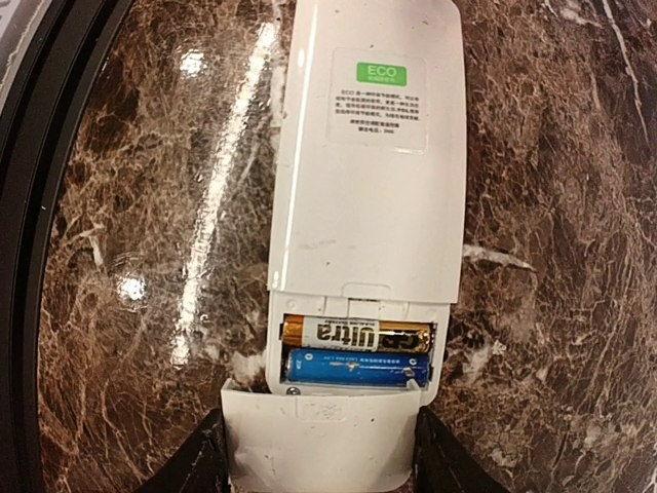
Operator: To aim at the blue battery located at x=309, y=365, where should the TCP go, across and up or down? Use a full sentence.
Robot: Move 0.003m to the left and 0.015m up to align with the blue battery.
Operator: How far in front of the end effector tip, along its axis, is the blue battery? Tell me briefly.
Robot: About 0.011m, forward only.
